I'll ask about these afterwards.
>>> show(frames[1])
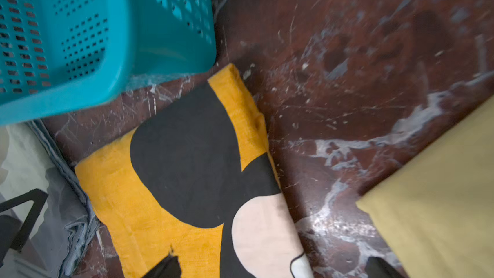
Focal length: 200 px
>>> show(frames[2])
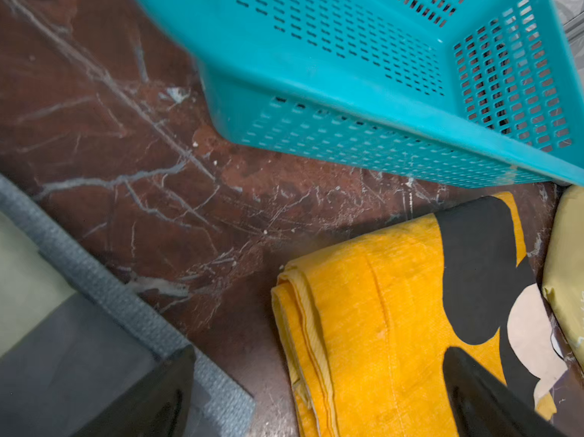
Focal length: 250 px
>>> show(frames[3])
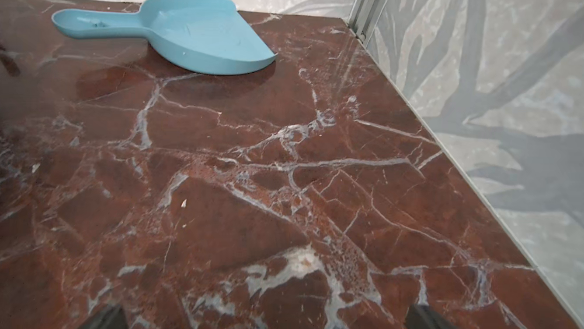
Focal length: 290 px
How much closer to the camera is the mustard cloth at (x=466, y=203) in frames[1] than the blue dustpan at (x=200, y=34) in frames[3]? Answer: 0.213 meters.
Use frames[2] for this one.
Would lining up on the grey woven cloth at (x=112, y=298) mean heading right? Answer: No.
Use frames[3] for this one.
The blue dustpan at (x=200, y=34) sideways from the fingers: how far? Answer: Left 0.078 meters.
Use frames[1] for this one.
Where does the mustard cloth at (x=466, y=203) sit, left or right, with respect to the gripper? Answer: Right.
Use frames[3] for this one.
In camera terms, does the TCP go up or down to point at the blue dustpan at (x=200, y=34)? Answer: Up.
